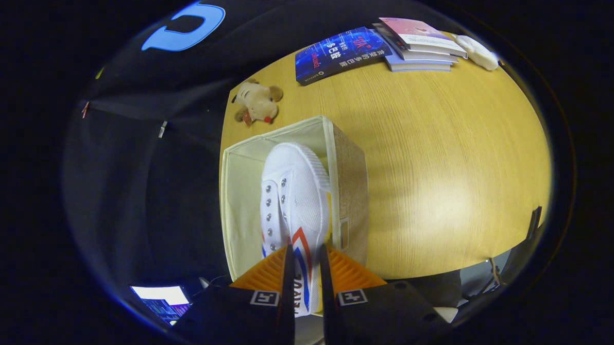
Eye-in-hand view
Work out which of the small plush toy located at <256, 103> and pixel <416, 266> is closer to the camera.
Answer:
Pixel <416, 266>.
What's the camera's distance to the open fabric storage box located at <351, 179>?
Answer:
~20.0 centimeters.
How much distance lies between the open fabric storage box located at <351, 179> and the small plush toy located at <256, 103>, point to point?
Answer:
~38.2 centimeters.
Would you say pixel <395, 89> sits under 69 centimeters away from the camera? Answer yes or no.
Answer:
Yes.
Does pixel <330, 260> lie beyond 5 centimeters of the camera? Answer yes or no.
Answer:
Yes.
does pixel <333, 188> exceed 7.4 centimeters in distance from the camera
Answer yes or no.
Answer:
Yes.
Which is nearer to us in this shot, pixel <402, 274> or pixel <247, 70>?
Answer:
Pixel <402, 274>.
